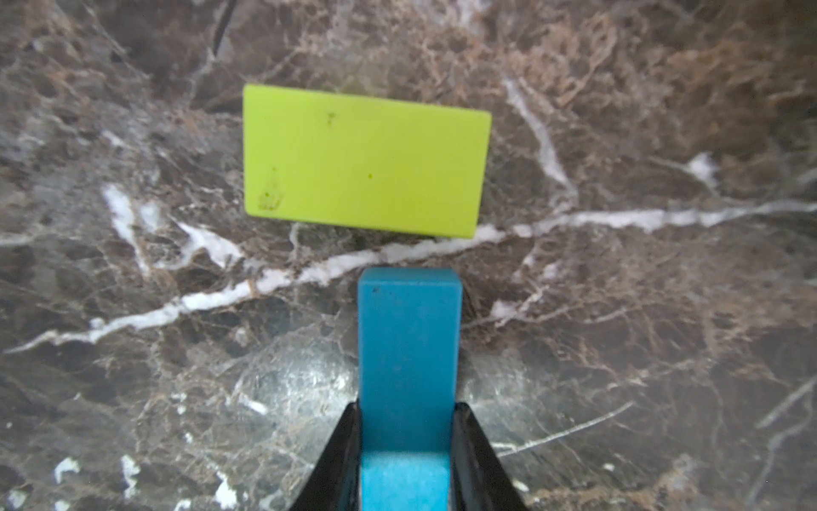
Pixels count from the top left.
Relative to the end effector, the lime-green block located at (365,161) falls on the left.
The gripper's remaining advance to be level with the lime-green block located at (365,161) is 0.4 in.
